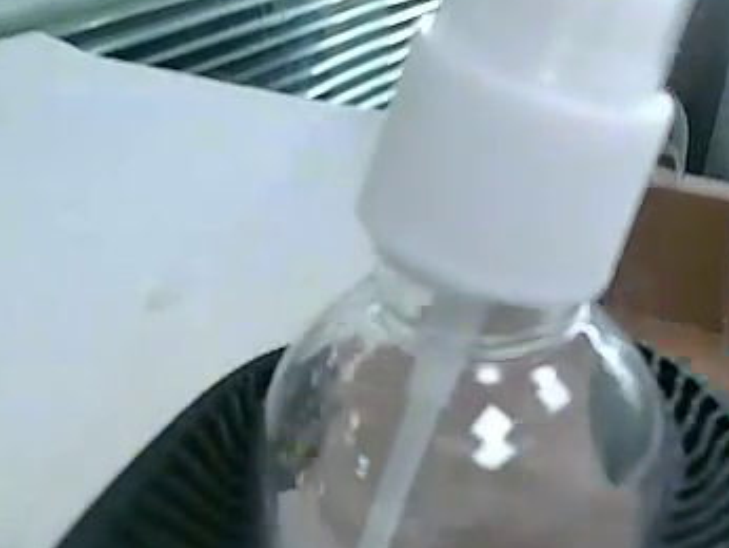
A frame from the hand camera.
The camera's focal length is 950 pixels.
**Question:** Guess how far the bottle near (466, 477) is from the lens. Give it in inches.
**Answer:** The bottle near (466, 477) appears at a camera distance of 3.8 in.

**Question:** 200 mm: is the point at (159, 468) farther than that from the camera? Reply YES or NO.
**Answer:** NO

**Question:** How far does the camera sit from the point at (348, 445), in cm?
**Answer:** From the viewpoint of this photo, the point at (348, 445) is 10.2 cm away.

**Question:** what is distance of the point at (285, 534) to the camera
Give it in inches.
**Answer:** In this image, the depth of the point at (285, 534) is roughly 4.1 in.

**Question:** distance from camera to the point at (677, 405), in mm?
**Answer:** Measured from the camera, the point at (677, 405) is 111 mm away.

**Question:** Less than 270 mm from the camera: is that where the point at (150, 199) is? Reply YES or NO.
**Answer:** NO

